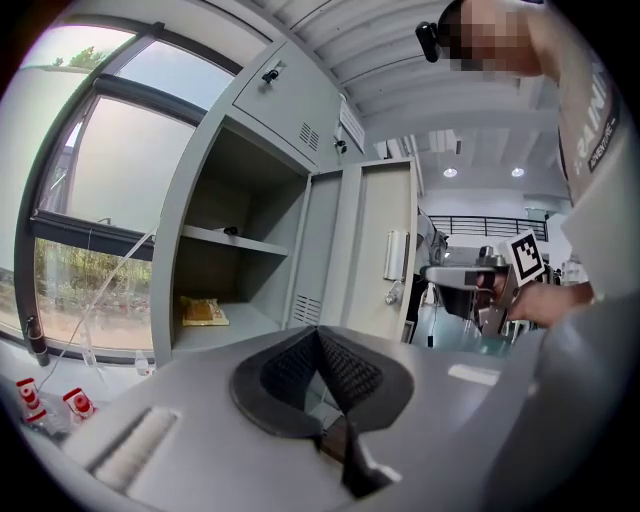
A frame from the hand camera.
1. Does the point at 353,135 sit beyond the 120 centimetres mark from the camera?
No
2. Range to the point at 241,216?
~59.9 centimetres
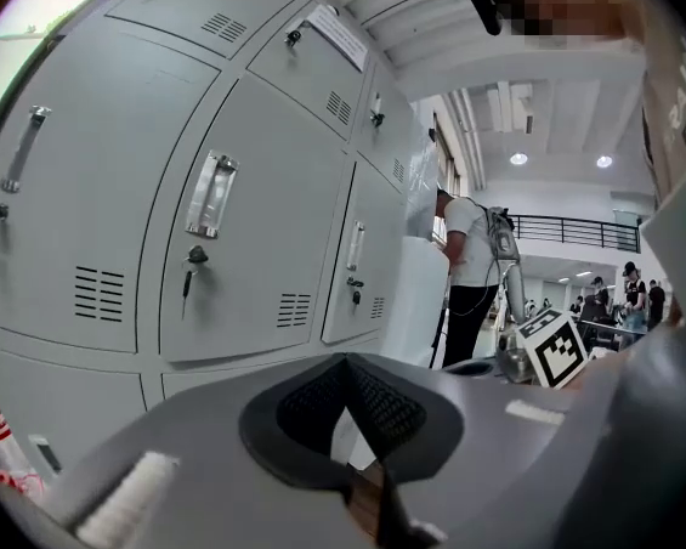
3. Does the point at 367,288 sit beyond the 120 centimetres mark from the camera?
No
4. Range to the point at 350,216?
~39.1 centimetres
